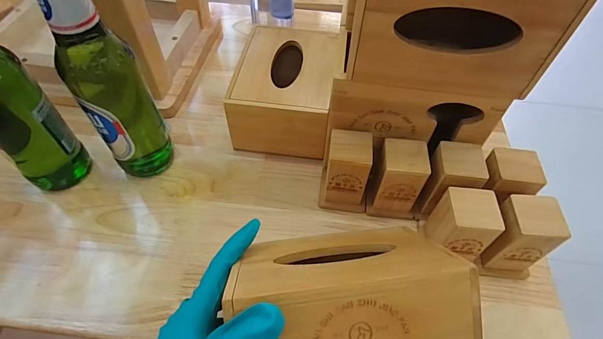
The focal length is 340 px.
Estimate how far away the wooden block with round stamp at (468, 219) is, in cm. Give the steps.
Edges: (492, 190), (450, 251)
Real span ≈ 7.2 cm
Apparent span = sqrt((492 - 450)^2 + (251 - 190)^2) = 74 px
Distance from the camera = focal length * real span / apparent span = 340 * 7.2 / 74 = 33.1 cm
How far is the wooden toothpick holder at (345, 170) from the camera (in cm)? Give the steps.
Edges: (353, 130), (339, 210)
Real span ≈ 9.1 cm
Apparent span = sqrt((353 - 339)^2 + (210 - 130)^2) = 81 px
Distance from the camera = focal length * real span / apparent span = 340 * 9.1 / 81 = 38.2 cm
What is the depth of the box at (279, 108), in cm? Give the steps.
Edges: (283, 27), (283, 155)
Real span ≈ 17.2 cm
Apparent span = 155 - 27 = 128 px
Distance from the camera = focal length * real span / apparent span = 340 * 17.2 / 128 = 45.7 cm
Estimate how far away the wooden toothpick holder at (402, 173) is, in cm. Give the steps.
Edges: (411, 139), (391, 217)
Real span ≈ 8.8 cm
Apparent span = sqrt((411 - 391)^2 + (217 - 139)^2) = 81 px
Distance from the camera = focal length * real span / apparent span = 340 * 8.8 / 81 = 36.9 cm
